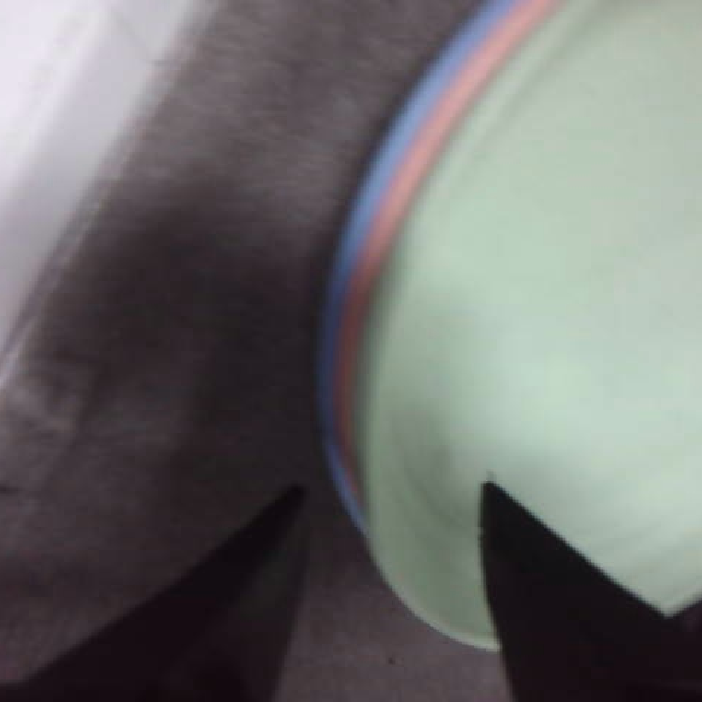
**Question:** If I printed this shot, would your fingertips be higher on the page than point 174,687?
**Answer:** yes

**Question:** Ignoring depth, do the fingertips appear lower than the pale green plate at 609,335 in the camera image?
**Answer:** yes

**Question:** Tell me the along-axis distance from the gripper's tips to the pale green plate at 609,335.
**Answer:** 71 millimetres

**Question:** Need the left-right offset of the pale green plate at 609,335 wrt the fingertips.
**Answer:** right by 60 millimetres

